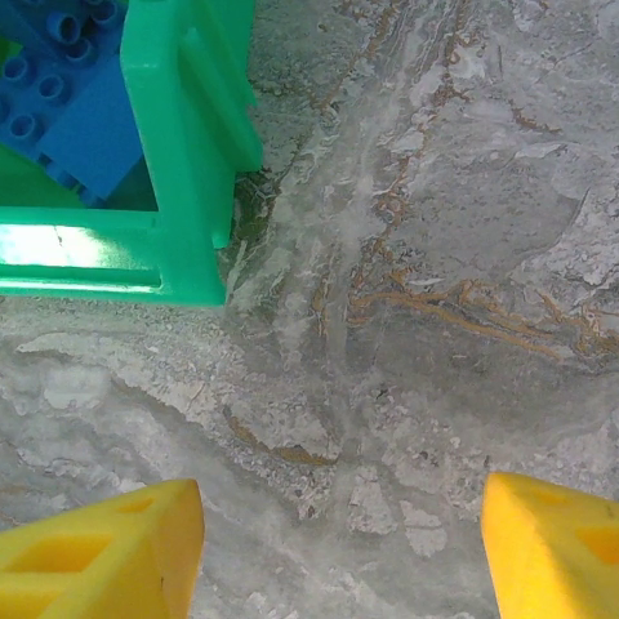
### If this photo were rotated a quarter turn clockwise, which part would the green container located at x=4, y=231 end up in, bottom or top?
Top.

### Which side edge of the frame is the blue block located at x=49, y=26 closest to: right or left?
Left.

